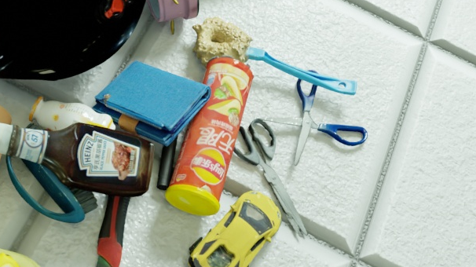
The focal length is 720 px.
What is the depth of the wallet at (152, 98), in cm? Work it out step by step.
Edges: (108, 83), (191, 120)
True size parallel to the image plane ≈ 12.1 cm
Size in pixels = sqrt((191 - 108)^2 + (120 - 83)^2) = 91 px
Distance = focal length * true size / size in pixels = 720 * 12.1 / 91 = 95.7 cm
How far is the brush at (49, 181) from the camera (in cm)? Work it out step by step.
Edges: (5, 157), (96, 207)
True size parallel to the image plane ≈ 13.0 cm
Size in pixels = sqrt((96 - 5)^2 + (207 - 157)^2) = 104 px
Distance = focal length * true size / size in pixels = 720 * 13.0 / 104 = 90.0 cm
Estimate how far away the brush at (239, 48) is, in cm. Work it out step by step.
Edges: (194, 47), (357, 82)
True size parallel to the image plane ≈ 24.2 cm
Size in pixels = sqrt((357 - 194)^2 + (82 - 47)^2) = 167 px
Distance = focal length * true size / size in pixels = 720 * 24.2 / 167 = 104.3 cm
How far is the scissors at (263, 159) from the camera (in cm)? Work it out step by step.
Edges: (258, 119), (298, 236)
True size parallel to the image plane ≈ 16.9 cm
Size in pixels = sqrt((298 - 258)^2 + (236 - 119)^2) = 124 px
Distance = focal length * true size / size in pixels = 720 * 16.9 / 124 = 98.1 cm
